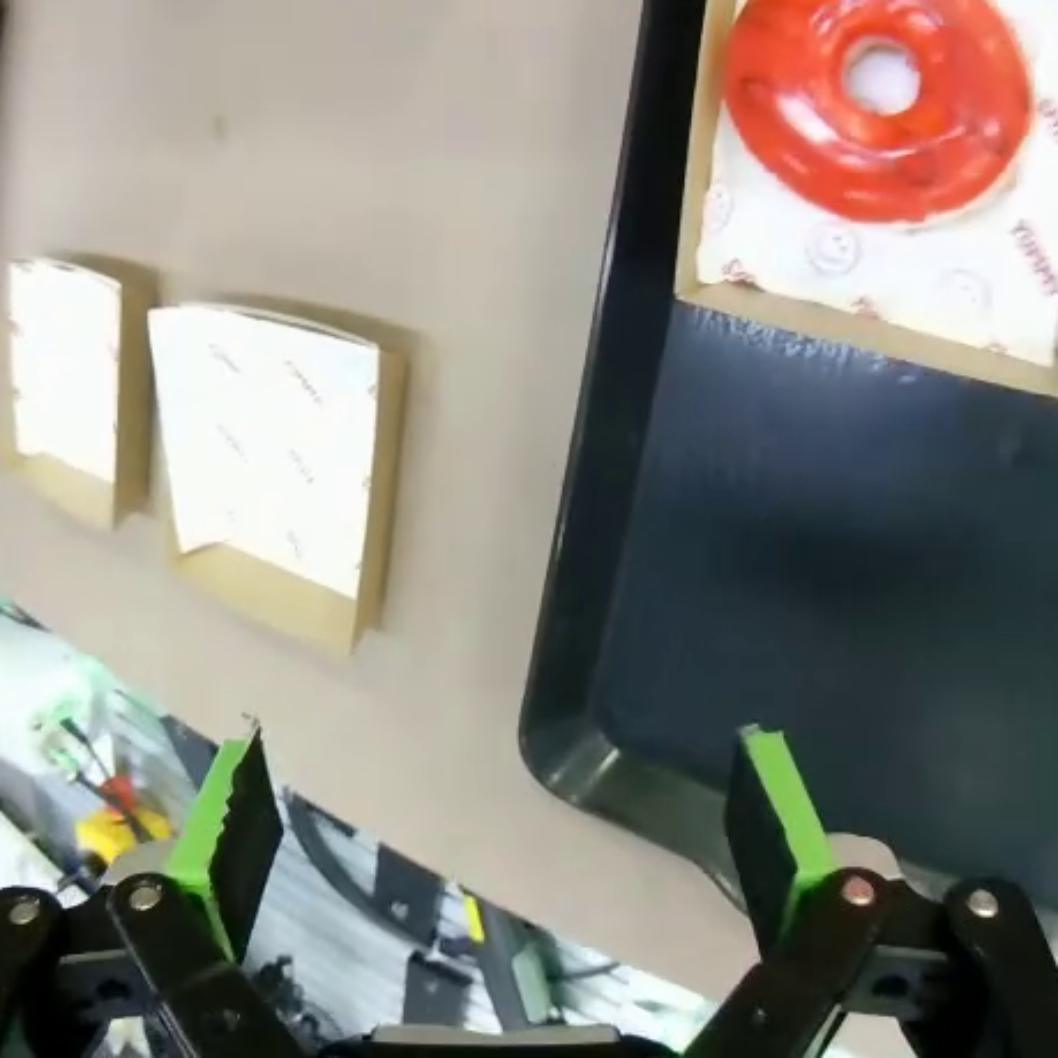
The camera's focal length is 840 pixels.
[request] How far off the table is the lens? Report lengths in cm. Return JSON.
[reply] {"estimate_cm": 29.5}
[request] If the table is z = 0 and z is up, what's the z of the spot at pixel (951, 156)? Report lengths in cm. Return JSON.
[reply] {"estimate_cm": 4.4}
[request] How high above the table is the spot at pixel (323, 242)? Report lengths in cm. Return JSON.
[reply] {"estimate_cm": 0.0}
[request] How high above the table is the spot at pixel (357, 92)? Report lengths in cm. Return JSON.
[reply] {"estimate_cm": 0.0}
